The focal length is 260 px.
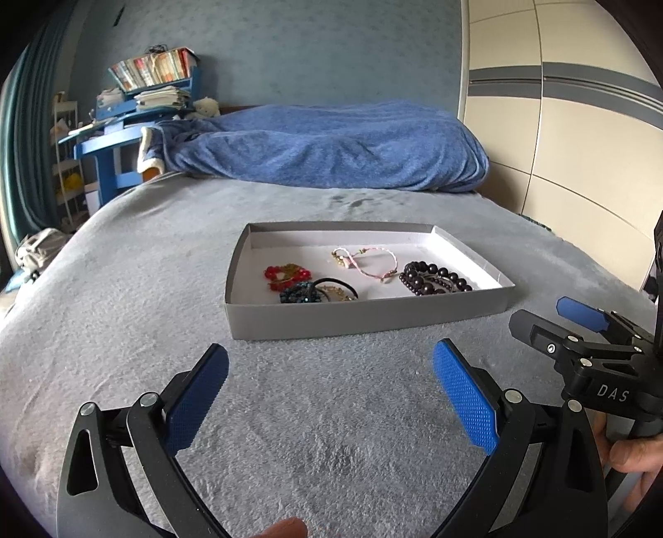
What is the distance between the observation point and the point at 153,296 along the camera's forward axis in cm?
22.7

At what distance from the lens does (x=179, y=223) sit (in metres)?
0.415

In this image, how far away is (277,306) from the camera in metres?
0.177

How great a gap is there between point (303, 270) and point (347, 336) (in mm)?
105

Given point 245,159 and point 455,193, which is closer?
point 245,159

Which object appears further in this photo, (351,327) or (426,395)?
(351,327)

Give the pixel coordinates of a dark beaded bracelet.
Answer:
[433,278]

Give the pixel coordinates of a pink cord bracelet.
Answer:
(369,261)

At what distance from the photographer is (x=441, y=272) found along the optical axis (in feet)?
0.980

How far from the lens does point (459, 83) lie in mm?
1423

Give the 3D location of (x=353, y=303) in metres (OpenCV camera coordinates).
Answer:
(0.016, 0.022, 0.188)

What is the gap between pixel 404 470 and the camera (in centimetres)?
11.0

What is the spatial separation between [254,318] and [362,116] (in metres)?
1.091

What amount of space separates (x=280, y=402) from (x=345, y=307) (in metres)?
0.083

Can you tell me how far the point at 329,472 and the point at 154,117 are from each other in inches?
56.12

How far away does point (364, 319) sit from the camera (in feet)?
0.657

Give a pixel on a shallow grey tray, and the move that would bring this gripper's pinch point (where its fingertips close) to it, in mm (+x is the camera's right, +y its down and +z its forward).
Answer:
(365, 317), offset (27, 0, 68)

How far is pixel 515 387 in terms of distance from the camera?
157 millimetres

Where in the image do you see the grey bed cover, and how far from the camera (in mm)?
[137,290], 231 mm

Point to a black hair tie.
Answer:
[338,286]

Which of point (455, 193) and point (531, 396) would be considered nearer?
point (531, 396)

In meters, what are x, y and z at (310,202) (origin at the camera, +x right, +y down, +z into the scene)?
(-0.049, -0.162, 0.565)
